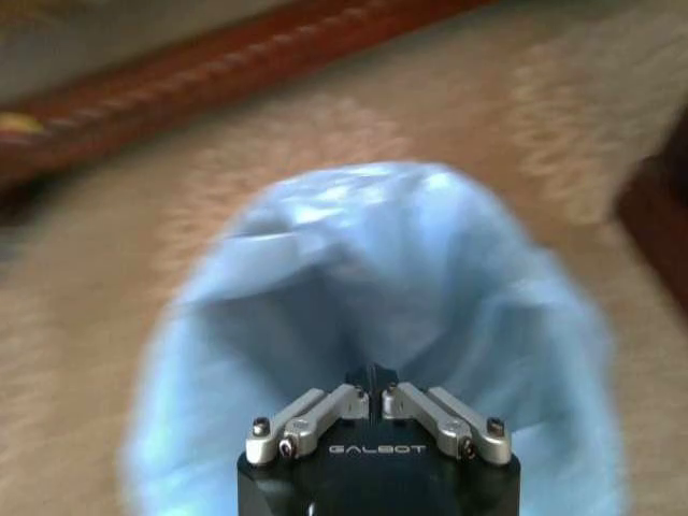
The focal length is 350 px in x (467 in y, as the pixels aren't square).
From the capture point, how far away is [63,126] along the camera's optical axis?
2.057 feet

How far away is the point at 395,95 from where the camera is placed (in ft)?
2.351

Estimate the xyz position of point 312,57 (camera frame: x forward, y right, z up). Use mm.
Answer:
(660, -67, 295)

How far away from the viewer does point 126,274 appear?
637 millimetres

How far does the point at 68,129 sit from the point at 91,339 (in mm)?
293

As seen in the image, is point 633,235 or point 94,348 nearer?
point 633,235

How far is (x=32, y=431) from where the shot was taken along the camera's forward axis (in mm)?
539

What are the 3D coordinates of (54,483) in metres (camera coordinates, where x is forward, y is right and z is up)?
(0.498, -0.422, -0.236)

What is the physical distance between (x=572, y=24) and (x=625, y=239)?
42.4 cm

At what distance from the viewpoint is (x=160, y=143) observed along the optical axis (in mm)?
780

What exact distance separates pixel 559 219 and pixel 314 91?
20.23 inches

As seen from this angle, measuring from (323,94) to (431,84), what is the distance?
22.9 cm

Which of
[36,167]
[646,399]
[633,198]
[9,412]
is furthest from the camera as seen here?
[36,167]

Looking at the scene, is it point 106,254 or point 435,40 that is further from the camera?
point 435,40

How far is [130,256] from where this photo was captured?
2.141 ft

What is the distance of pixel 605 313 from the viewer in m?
0.462

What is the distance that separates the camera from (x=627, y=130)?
0.588m

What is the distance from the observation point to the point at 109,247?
674 millimetres

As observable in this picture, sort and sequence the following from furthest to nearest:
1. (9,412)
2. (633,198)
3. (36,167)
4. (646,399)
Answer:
(36,167) → (9,412) → (633,198) → (646,399)

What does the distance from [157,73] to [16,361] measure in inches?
17.60

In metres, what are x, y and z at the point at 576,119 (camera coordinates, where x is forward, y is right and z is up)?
(0.615, 0.407, 0.193)

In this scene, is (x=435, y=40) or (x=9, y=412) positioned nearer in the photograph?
(x=9, y=412)

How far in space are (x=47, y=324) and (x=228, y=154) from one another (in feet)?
1.306
